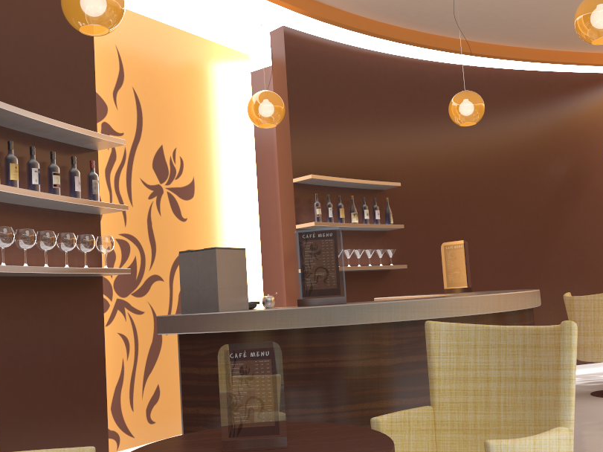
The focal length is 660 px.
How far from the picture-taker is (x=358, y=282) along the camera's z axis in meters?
6.76

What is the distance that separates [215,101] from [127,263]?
202 centimetres

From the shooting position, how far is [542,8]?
22.8 ft

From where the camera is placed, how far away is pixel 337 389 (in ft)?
10.5

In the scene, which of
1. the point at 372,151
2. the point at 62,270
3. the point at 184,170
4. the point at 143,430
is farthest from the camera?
the point at 372,151

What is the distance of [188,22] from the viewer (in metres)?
6.48

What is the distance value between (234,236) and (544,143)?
419 cm

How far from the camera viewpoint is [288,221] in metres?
6.35

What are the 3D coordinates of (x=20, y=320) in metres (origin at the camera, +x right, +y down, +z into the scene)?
(-1.62, 0.54, 3.83)

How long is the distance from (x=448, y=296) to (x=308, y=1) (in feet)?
12.8

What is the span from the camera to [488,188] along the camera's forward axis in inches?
310

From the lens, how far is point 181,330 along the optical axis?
340 centimetres

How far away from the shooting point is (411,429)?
259 centimetres

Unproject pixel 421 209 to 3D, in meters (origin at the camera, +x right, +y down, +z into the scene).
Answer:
(1.35, -0.19, 7.40)

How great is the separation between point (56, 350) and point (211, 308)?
1241 millimetres

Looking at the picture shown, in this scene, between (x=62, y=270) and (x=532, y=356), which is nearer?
(x=532, y=356)

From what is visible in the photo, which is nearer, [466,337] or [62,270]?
[466,337]

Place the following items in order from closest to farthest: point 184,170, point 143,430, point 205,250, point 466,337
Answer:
point 466,337, point 205,250, point 143,430, point 184,170

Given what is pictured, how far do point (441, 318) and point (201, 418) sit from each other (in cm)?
133

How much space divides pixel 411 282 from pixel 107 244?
382 centimetres

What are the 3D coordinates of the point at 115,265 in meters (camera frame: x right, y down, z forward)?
(-1.55, 0.33, 5.52)

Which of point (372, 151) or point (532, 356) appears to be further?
point (372, 151)

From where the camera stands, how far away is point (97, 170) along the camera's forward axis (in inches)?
179
